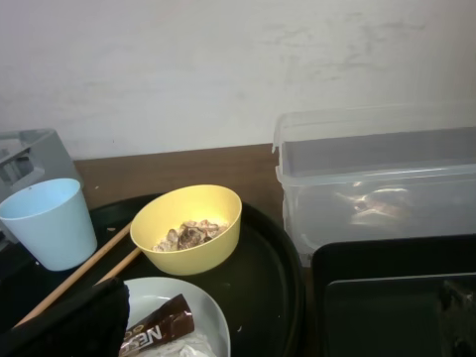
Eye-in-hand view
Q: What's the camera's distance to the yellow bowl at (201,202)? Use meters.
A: About 0.396 m
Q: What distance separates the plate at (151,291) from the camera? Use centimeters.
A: About 30.3 cm
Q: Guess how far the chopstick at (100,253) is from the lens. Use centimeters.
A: About 37.0 cm
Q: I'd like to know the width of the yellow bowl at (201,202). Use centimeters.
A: About 11.4 cm
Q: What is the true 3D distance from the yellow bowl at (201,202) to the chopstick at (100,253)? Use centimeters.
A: About 12.8 cm
